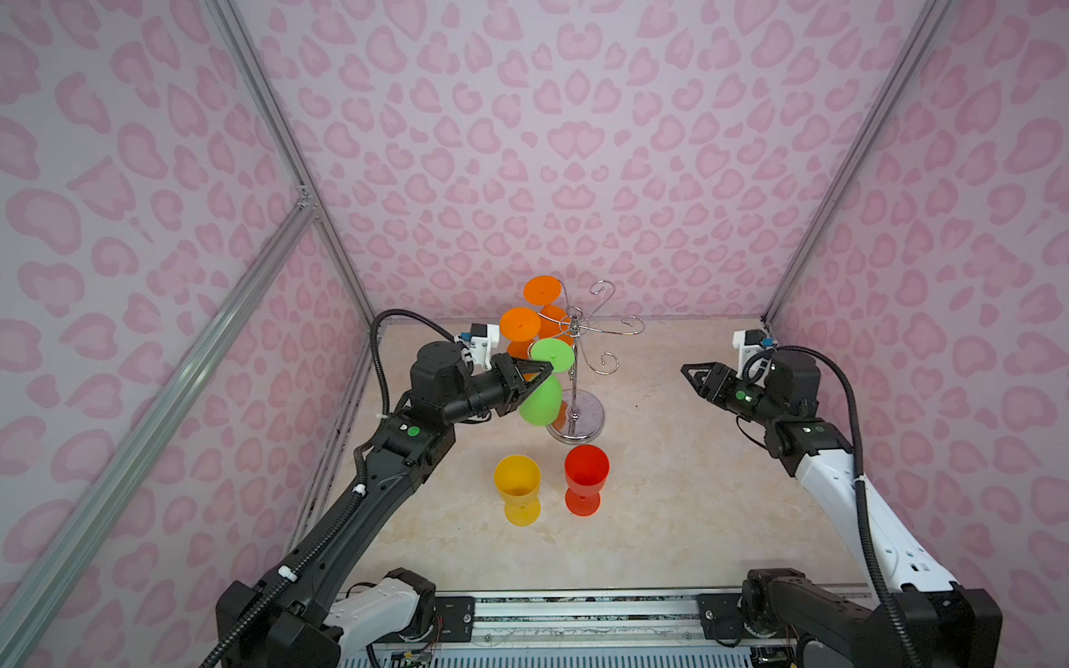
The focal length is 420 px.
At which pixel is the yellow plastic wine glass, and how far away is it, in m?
(516, 476), 0.804 m
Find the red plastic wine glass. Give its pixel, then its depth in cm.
(586, 468), 76.4 cm
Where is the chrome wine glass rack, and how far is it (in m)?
(580, 418), 1.042 m
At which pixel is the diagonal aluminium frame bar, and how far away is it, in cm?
(222, 332), 67.2 cm
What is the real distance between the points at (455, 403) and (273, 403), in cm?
50.7
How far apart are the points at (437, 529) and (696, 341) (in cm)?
83.4
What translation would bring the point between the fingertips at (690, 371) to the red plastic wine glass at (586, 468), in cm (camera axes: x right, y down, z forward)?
-20.0, 17.8, -2.9
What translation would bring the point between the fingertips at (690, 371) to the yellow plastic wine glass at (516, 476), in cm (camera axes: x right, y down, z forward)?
-33.2, 20.5, 1.1
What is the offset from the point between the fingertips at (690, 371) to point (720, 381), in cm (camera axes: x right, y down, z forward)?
1.5, 1.4, -10.5
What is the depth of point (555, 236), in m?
1.059
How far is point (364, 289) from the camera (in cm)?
117.3
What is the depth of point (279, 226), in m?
0.860
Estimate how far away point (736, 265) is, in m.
1.130
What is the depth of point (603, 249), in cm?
108.7
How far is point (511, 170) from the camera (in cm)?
93.1
